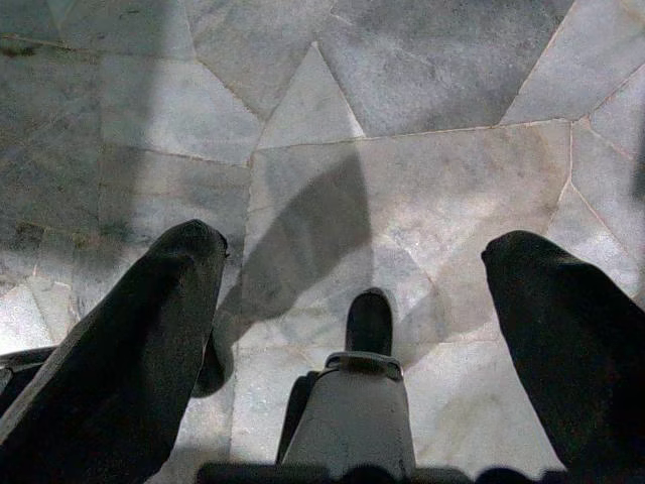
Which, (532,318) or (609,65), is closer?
(532,318)

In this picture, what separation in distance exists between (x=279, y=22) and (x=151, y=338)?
665mm

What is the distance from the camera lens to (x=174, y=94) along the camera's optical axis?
653 mm

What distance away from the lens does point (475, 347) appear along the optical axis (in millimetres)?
623

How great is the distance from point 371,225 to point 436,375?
0.831 ft

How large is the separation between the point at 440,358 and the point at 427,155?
12.24 inches

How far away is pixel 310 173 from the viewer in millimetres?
636

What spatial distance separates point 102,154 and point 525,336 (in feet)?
2.39

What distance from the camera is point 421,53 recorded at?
0.61 meters

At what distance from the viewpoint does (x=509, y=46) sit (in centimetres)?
60.1

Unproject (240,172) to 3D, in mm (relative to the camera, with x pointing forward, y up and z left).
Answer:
(647, 100, 132)

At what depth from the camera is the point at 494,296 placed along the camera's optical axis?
0.346 ft

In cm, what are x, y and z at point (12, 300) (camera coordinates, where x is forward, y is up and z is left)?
(69.1, -11.0, 52.9)

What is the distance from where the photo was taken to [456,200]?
2.030 feet

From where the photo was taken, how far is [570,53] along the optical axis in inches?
23.53

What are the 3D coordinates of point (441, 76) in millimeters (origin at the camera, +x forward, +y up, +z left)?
(610, 239, -176)

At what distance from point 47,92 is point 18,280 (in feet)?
1.05

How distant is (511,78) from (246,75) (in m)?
0.40

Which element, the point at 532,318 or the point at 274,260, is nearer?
the point at 532,318

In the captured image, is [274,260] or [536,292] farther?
[274,260]

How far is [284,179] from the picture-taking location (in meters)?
0.64
